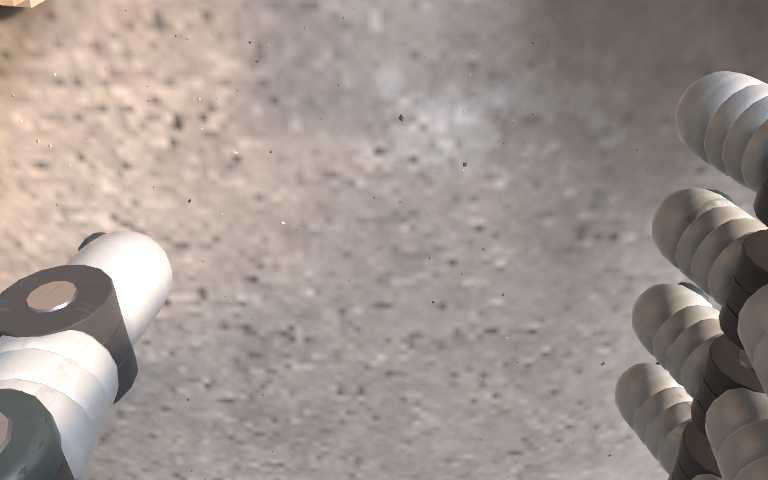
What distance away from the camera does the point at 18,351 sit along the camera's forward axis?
0.11 metres

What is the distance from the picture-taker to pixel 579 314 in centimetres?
56.5

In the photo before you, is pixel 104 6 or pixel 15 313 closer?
pixel 15 313

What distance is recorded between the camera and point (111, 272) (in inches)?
5.15

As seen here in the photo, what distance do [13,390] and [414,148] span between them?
1.325 feet

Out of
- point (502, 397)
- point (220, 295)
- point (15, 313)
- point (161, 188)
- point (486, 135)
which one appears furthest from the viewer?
point (502, 397)

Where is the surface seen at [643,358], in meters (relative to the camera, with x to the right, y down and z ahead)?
(0.222, 0.101, 0.589)

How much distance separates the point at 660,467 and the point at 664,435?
58.8 cm

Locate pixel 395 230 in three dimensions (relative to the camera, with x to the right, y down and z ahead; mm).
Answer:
(9, -7, 527)

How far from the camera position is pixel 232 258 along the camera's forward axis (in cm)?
54.7

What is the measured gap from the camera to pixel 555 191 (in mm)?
503

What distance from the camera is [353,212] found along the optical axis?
1.705 feet

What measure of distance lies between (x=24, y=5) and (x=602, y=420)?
0.56m

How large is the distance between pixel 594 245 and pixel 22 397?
47.8cm

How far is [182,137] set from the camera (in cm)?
49.1

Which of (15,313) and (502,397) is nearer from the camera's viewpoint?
(15,313)

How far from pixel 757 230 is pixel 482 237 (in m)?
0.41

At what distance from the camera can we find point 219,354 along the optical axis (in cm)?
60.5

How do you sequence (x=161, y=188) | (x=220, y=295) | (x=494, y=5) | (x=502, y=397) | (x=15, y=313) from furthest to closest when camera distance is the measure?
(x=502, y=397) > (x=220, y=295) > (x=161, y=188) > (x=494, y=5) > (x=15, y=313)

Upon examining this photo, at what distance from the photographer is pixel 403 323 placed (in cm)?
57.8

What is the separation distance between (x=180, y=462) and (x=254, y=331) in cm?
19.8

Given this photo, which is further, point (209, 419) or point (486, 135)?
point (209, 419)

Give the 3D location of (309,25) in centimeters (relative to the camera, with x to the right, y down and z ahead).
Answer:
(-4.8, -13.8, 44.3)
